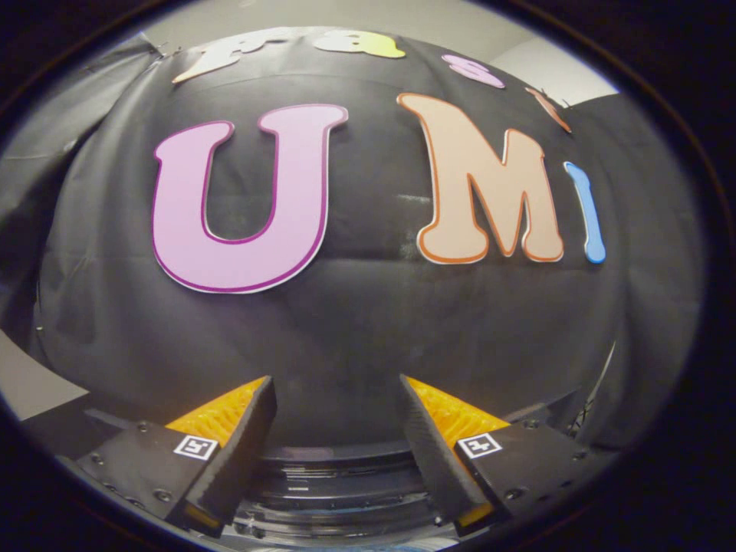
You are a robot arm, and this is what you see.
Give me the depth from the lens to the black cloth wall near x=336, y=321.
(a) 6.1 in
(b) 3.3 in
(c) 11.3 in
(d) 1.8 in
(c) 11.3 in
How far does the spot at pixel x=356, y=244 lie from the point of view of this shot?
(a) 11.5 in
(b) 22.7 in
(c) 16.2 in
(a) 11.5 in
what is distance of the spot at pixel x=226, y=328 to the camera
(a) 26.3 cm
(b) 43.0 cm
(a) 26.3 cm
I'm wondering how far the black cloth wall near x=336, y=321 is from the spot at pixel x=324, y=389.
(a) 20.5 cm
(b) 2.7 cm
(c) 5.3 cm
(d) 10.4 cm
(d) 10.4 cm
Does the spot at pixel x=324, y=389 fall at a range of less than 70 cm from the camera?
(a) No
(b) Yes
(b) Yes
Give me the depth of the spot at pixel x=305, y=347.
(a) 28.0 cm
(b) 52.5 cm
(a) 28.0 cm
